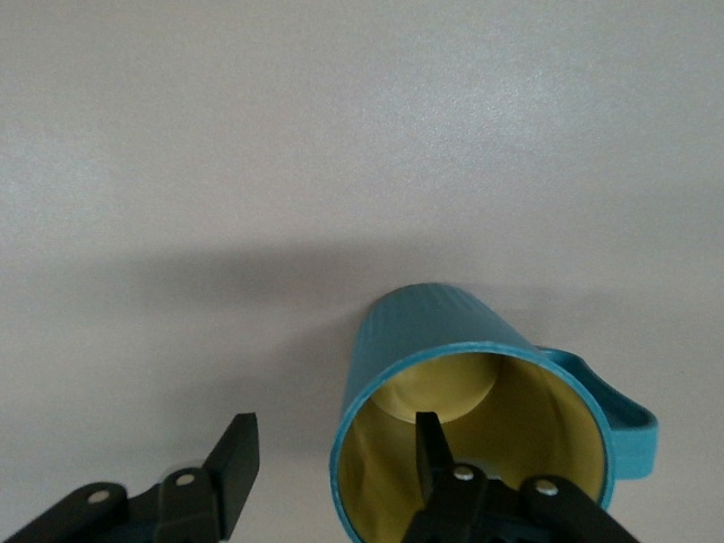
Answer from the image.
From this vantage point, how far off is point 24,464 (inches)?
It's roughly 9.0 inches from the lens.

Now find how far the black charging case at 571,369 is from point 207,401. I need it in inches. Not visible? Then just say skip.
skip

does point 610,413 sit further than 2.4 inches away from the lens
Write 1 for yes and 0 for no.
1

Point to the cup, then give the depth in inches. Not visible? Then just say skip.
430,338, 5.0 inches

